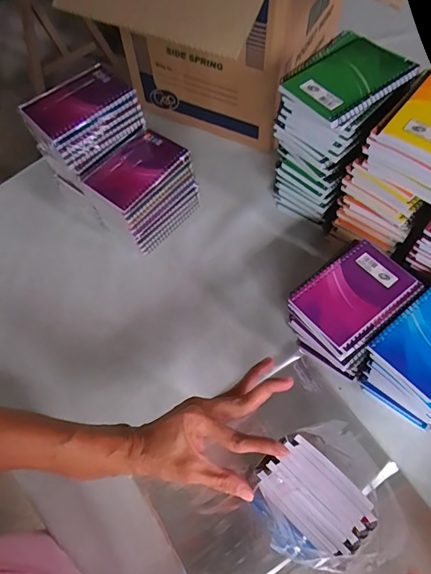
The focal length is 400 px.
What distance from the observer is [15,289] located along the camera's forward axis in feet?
1.928

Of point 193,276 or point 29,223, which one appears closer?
point 193,276

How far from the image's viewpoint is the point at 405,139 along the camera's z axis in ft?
1.375

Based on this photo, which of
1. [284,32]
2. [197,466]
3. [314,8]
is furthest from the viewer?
[314,8]

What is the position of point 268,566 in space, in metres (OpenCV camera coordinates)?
(0.055, 0.293, 0.410)

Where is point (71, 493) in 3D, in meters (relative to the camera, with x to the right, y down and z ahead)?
(-0.165, 0.236, 0.449)

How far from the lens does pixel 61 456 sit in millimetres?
342

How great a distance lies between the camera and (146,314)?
1.852 feet

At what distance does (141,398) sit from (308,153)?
392 mm

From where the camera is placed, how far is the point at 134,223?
0.559 meters

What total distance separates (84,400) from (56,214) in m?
0.340

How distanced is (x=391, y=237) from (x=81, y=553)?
1.739ft

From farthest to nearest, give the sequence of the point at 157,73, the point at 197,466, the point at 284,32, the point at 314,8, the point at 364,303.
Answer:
the point at 157,73
the point at 314,8
the point at 284,32
the point at 364,303
the point at 197,466

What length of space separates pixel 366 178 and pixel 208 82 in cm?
35.0

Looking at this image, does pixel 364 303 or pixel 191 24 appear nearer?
pixel 364 303

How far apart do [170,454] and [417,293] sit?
1.096 ft

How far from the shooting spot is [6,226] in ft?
2.327

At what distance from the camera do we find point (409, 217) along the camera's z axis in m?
0.477

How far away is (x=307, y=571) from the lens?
1.326 feet

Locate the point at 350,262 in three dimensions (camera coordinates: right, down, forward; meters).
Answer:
(0.166, -0.030, 0.491)

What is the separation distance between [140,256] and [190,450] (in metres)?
0.341

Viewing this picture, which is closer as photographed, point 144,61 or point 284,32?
point 284,32

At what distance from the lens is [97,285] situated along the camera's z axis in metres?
0.588
